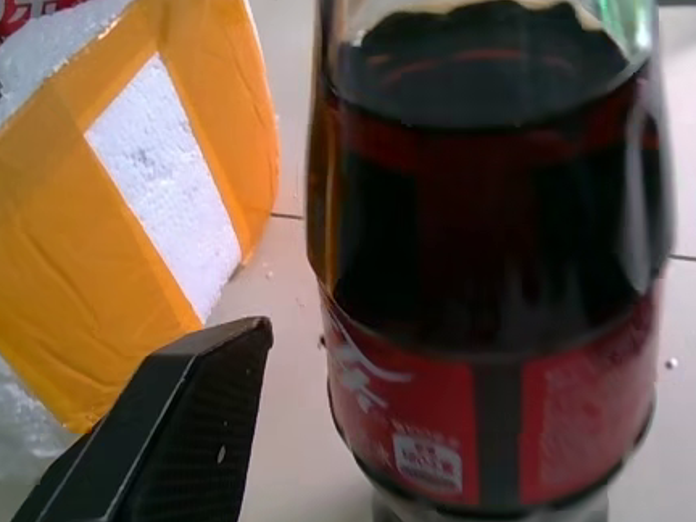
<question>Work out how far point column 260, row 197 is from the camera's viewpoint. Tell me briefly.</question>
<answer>Roughly 23.5 cm from the viewpoint.</answer>
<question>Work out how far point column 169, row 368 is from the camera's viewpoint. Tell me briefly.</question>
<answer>Roughly 7.5 cm from the viewpoint.</answer>
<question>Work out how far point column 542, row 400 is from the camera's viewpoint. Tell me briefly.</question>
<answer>Roughly 7.8 cm from the viewpoint.</answer>
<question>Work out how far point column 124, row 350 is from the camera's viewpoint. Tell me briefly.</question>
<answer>Roughly 18.0 cm from the viewpoint.</answer>
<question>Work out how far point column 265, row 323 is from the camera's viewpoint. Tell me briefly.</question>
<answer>Roughly 9.4 cm from the viewpoint.</answer>
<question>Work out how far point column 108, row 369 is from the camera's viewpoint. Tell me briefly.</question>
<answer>Roughly 17.5 cm from the viewpoint.</answer>
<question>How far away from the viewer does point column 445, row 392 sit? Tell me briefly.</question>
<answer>Point column 445, row 392 sits about 7.8 cm away.</answer>
